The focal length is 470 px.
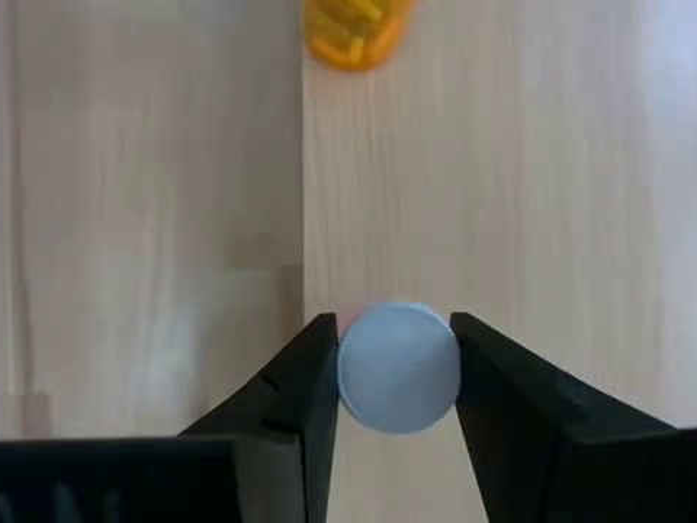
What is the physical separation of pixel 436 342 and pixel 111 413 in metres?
0.159

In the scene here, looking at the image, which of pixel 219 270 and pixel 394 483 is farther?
pixel 219 270

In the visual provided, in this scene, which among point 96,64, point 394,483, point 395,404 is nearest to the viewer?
point 395,404

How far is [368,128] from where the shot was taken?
17.4cm

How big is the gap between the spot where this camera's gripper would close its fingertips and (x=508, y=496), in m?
0.039

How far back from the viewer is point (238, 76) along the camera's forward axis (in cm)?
21.4

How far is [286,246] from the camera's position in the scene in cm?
21.0

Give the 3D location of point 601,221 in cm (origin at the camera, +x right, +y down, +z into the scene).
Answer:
(9.9, -1.6, 18.2)

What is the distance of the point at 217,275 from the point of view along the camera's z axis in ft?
0.676

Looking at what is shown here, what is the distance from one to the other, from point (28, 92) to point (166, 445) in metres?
0.224

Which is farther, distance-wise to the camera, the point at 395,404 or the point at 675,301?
the point at 675,301

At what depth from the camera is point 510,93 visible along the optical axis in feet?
0.593

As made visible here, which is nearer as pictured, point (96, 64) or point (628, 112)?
point (628, 112)

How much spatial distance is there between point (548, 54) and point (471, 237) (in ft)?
0.265

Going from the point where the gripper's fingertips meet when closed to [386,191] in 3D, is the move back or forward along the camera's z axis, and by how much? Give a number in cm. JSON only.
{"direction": "forward", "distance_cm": 6.3}

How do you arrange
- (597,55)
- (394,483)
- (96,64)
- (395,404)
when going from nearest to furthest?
(395,404) < (394,483) < (597,55) < (96,64)

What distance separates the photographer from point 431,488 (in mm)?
166

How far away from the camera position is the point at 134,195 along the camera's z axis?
8.06 inches

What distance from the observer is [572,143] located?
0.183 metres

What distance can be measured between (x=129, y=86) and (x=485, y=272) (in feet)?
0.559

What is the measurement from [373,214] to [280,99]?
0.082m

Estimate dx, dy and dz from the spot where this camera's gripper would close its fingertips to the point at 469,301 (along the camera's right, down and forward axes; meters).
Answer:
(0.031, -0.003, 0.064)

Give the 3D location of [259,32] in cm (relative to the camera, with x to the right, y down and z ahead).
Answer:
(-4.1, -10.5, 21.6)

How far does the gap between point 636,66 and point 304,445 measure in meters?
0.205

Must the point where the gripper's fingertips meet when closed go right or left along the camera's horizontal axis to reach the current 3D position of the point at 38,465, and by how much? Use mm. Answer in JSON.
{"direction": "left", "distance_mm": 36}

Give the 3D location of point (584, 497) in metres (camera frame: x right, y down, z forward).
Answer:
(0.029, 0.029, 0.058)

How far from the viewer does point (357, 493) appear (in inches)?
6.42
